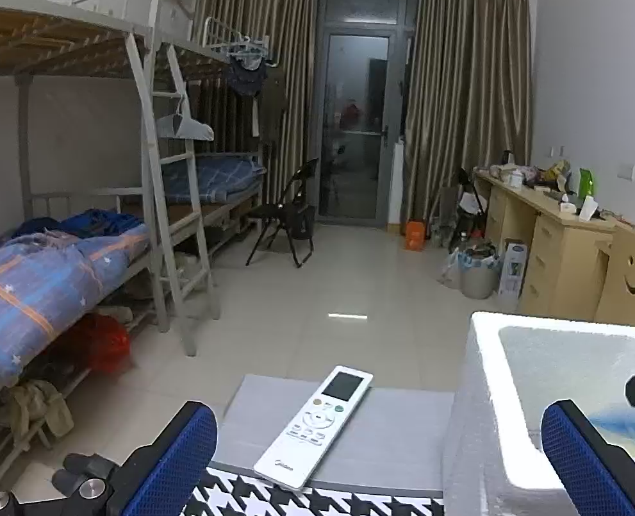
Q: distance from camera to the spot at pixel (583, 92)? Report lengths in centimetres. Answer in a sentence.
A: Relative to the camera, the spot at pixel (583, 92) sits at a depth of 218.9 cm.
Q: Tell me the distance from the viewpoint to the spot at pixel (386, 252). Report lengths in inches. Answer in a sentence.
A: Looking through the camera, the spot at pixel (386, 252) is about 127.5 in away.
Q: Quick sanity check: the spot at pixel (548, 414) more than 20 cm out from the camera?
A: No
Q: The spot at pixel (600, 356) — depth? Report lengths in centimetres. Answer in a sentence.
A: The camera is separated from the spot at pixel (600, 356) by 26.3 cm.
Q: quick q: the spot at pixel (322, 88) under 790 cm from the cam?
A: Yes
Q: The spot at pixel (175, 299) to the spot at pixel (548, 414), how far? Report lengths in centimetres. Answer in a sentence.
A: A straight line from the spot at pixel (175, 299) to the spot at pixel (548, 414) would be 176.1 cm long.
